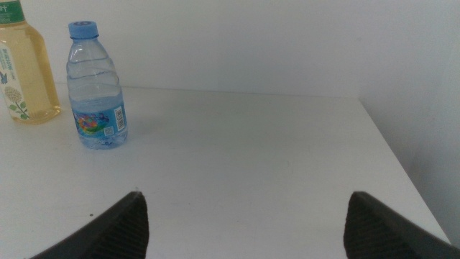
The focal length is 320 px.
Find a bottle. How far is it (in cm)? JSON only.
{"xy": [95, 88], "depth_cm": 40.5}
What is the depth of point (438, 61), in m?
0.584
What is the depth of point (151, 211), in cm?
34.5
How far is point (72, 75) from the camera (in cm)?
40.0
